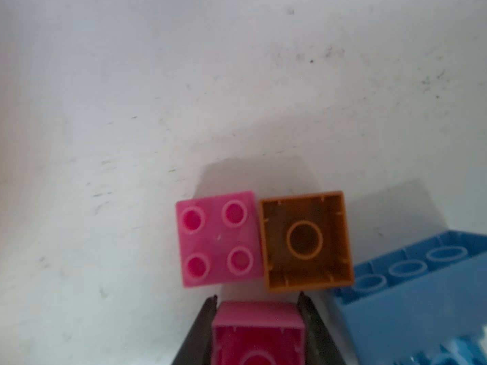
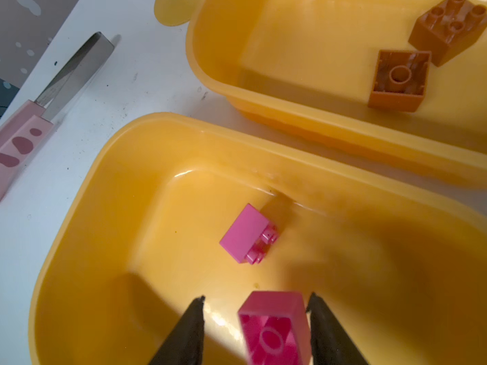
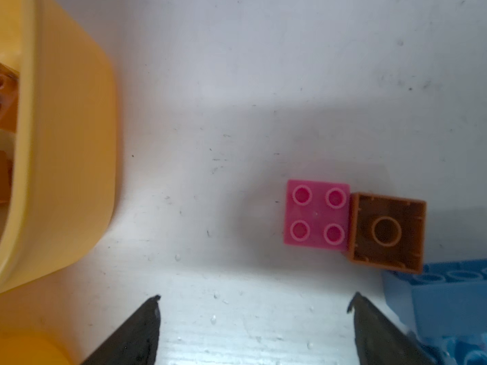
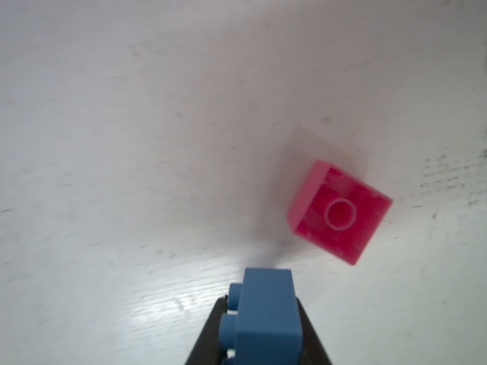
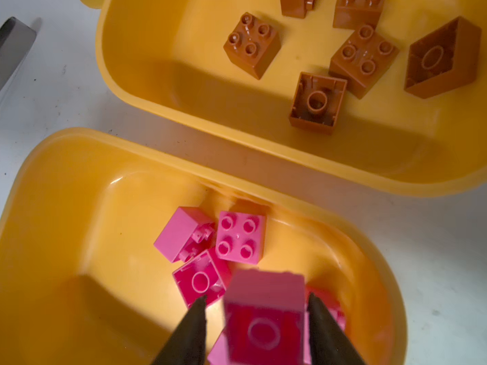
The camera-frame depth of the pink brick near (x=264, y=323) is 8.6 cm.
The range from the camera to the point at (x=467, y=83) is 13.0 cm.
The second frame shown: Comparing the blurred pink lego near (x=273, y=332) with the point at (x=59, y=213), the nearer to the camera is the blurred pink lego near (x=273, y=332).
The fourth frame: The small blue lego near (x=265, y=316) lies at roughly 7.1 cm from the camera.
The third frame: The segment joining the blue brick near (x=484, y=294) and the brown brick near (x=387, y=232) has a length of 4.1 cm.
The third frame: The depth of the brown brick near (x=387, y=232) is 11.1 cm.
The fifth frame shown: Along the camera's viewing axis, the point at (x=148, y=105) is 13.9 cm out.
